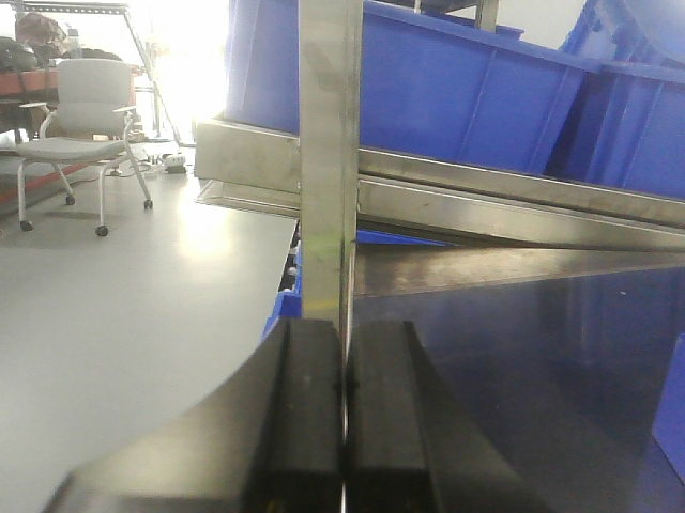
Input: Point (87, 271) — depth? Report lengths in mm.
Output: 2351
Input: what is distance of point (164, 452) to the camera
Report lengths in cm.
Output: 6.7
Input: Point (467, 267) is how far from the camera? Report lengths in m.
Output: 0.553
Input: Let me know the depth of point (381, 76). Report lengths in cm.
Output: 65.9
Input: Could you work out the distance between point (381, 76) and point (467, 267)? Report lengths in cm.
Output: 26.7
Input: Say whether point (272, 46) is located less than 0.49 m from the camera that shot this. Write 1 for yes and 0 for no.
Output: 0
